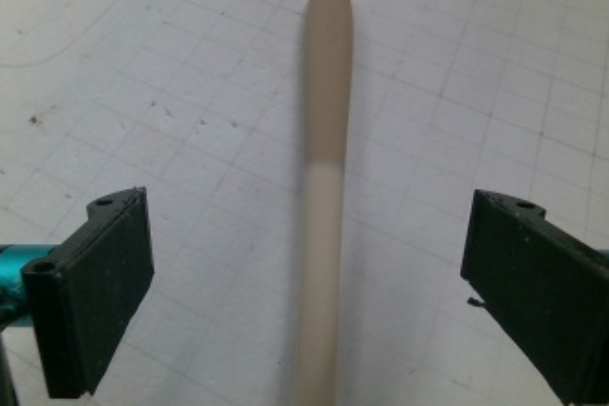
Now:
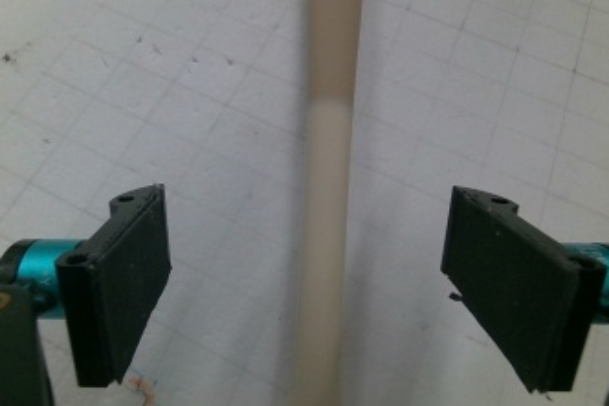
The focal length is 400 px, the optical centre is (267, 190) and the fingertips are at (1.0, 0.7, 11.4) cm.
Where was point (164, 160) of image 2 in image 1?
[174, 215]
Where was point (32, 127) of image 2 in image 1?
[54, 183]
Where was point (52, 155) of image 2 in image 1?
[72, 209]
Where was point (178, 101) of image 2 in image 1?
[188, 161]
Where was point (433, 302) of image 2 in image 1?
[420, 347]
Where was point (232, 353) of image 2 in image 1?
[235, 396]
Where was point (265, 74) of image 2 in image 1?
[265, 136]
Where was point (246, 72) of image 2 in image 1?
[249, 134]
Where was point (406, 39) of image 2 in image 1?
[391, 104]
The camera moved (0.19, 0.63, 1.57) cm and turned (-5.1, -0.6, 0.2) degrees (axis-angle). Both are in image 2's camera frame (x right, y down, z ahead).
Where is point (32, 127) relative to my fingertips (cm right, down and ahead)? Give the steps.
Same point in image 1: (54, 183)
Lens distortion: small
Corrected for the turn = (54, 183) rotated by (5.1, 0.6, -0.2) degrees = (58, 148)
Parallax in x = 58 - 32 = 26 px
Pixels from centre = 58 - 267 = -209 px
Depth = (focal length * move right - pixels from centre * move ahead) / parallax = (400 * 0.19 - (-209) * 1.57) / 26 = (76 - (-328.13)) / 26 = 404.13 / 26 = 15.5 cm
Right of the camera = (x - centre x) * depth / focal length = (32 - 267) * 15.5 / 400 = -9.1 cm
Down from the camera = (y - centre y) * depth / focal length = (127 - 190) * 15.5 / 400 = -2.4 cm
From the fingertips = (right, down, depth) - fingertips = (-9.1, -2.4, 15.5) - (1.0, 0.7, 11.4) = (-10.1, -3.1, 4.1) cm
Between the fingers? no
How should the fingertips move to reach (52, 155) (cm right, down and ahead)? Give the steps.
Same point in image 1: (72, 209)
Lens distortion: small
Corrected for the turn = (72, 209) rotated by (5.1, 0.6, -0.2) degrees = (77, 174)
Parallax in x = 77 - 52 = 25 px
Pixels from centre = 77 - 267 = -190 px
Depth = (focal length * move right - pixels from centre * move ahead) / parallax = (400 * 0.19 - (-190) * 1.57) / 25 = (76 - (-298.3)) / 25 = 374.3 / 25 = 15.0 cm
Right of the camera = (x - centre x) * depth / focal length = (52 - 267) * 15.0 / 400 = -8.1 cm
Down from the camera = (y - centre y) * depth / focal length = (155 - 190) * 15.0 / 400 = -1.3 cm
From the fingertips = (right, down, depth) - fingertips = (-8.1, -1.3, 15.0) - (1.0, 0.7, 11.4) = (-9.1, -2.0, 3.6) cm
Between the fingers? no
